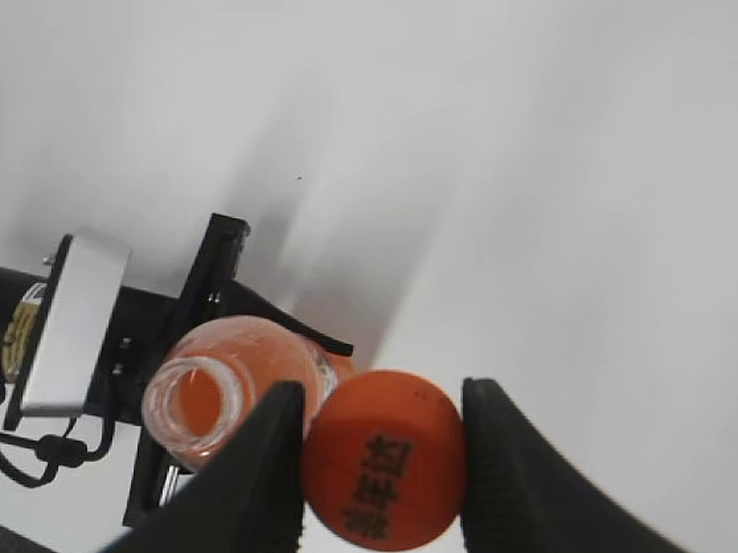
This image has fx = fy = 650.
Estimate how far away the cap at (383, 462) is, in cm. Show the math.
Physical span ~ 3.0 cm
Opposite edges: (383, 371), (383, 552)
Apparent span = 552 - 371 = 181 px
Depth = focal length * physical span / apparent span = 650 * 3.0 / 181 = 10.8 cm
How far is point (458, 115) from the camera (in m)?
0.431
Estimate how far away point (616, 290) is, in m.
0.414
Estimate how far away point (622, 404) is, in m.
0.408
